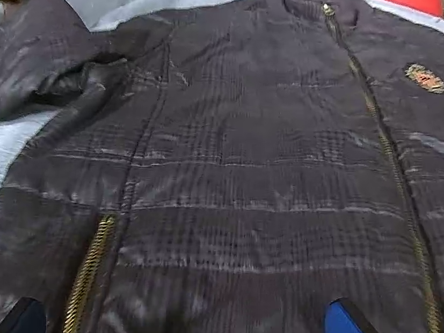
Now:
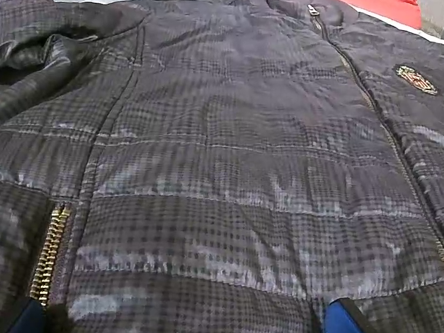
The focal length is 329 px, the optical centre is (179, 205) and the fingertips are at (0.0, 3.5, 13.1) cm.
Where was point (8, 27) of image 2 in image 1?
[48, 59]
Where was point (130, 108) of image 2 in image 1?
[159, 132]
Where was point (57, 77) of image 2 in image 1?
[95, 103]
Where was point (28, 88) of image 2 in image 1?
[71, 115]
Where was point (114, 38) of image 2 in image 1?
[142, 58]
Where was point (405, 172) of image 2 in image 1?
[396, 177]
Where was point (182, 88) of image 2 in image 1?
[204, 107]
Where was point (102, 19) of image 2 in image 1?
[130, 43]
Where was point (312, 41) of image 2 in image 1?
[324, 45]
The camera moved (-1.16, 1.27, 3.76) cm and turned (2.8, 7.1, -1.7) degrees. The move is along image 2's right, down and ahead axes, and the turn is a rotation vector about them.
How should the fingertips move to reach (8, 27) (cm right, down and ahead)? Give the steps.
Match in image 1: (48, 59)
Lens distortion: too large to triangulate
Depth ~ 17.7 cm
Right of the camera ~ -11.5 cm
Down from the camera ~ -12.0 cm
From the fingertips = (right, down, depth) - fingertips = (-11.5, -12.0, 17.7) - (0.0, 3.5, 13.1) = (-11.5, -15.5, 4.6) cm
Is that point where the fingertips would close? no
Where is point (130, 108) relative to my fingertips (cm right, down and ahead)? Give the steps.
Match in image 1: (159, 132)
Lens distortion: small
Corrected for the turn = (159, 132) rotated by (-2.8, -7.1, 1.7) degrees = (120, 147)
Shift in y = 147 - 108 = 39 px
Pixels from centre = 147 - 205 = -58 px
Depth = (focal length * move down - pixels from centre * move ahead) / shift = (329 * 1.27 - (-58) * 3.76) / 39 = (417.83 - (-218.08)) / 39 = 635.91 / 39 = 16.3 cm
Right of the camera ~ -2.5 cm
Down from the camera ~ -5.0 cm
From the fingertips = (right, down, depth) - fingertips = (-2.5, -5.0, 16.3) - (0.0, 3.5, 13.1) = (-2.5, -8.5, 3.2) cm
Is that point where the fingertips would close? no
